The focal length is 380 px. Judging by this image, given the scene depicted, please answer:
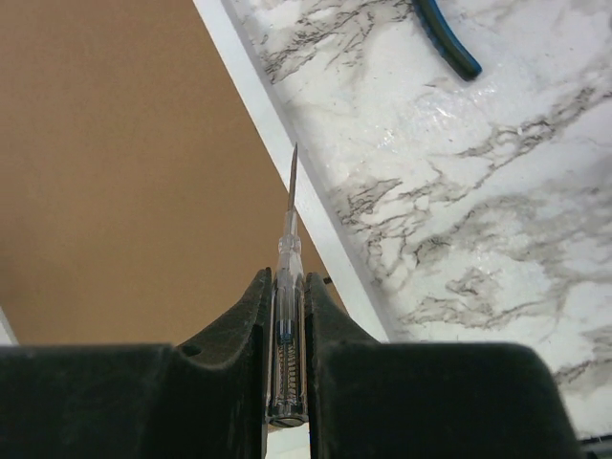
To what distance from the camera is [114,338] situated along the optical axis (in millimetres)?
323

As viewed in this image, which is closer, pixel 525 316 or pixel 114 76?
pixel 525 316

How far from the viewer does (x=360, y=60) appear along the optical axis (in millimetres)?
255

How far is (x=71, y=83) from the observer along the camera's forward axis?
0.296m

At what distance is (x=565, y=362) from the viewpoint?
24.6cm

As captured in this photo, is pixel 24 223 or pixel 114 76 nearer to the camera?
pixel 114 76

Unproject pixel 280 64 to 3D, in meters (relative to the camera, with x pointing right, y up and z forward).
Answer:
(-0.020, 0.121, 0.269)

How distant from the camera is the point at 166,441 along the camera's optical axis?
0.040 meters

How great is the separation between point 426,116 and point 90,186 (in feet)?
0.879

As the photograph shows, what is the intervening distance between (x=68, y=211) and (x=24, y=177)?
0.054 m

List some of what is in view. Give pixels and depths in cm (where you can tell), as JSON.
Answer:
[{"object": "white rail", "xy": [316, 205], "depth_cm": 25.6}, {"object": "dark blue handle", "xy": [445, 43], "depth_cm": 22.6}, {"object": "clear-handled screwdriver", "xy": [288, 316]}]

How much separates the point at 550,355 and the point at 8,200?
0.454 metres

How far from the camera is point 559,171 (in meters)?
0.232

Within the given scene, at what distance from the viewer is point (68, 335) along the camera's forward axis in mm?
334

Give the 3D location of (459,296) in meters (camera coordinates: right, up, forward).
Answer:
(0.104, -0.045, 0.258)

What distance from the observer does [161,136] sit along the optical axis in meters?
0.283

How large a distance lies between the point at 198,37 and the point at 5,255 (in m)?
0.271

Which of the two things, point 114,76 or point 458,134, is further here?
point 114,76
